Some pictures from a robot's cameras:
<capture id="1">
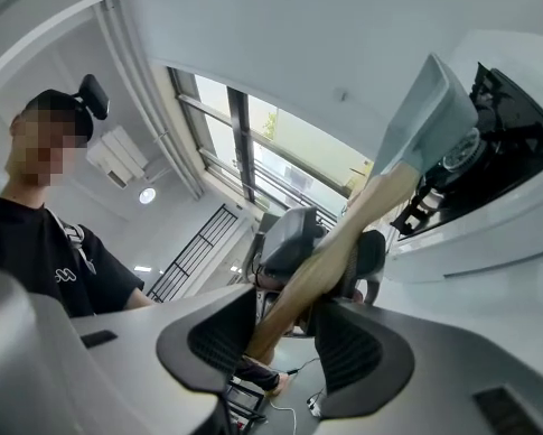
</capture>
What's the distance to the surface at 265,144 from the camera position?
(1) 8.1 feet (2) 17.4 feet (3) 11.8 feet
1
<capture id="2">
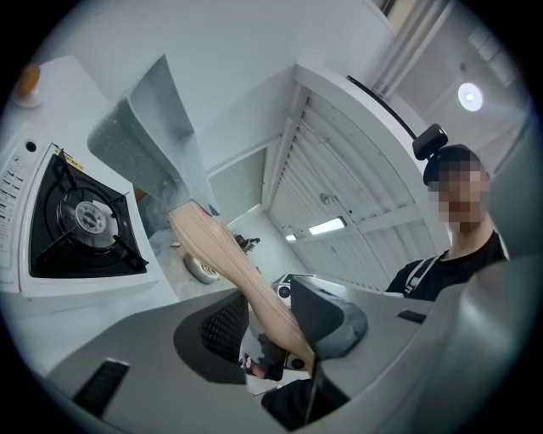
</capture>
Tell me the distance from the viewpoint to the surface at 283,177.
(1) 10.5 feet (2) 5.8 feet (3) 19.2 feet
1
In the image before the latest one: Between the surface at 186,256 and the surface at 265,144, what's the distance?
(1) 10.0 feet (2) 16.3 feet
2
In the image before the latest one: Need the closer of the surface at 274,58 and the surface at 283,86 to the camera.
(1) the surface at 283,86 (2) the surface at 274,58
2
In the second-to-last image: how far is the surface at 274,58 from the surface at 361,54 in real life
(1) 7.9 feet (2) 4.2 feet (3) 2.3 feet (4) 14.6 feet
3
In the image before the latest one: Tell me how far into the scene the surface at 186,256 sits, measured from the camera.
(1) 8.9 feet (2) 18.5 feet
2
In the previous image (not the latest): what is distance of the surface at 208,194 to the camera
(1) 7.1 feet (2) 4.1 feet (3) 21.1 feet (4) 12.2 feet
3
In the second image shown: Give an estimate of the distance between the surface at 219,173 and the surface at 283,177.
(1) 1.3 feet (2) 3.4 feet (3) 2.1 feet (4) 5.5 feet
4
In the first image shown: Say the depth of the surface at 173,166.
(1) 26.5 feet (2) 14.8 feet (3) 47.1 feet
2
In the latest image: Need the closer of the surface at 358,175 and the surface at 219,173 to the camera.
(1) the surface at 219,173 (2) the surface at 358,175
2
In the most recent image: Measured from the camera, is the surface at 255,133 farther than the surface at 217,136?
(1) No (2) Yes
2
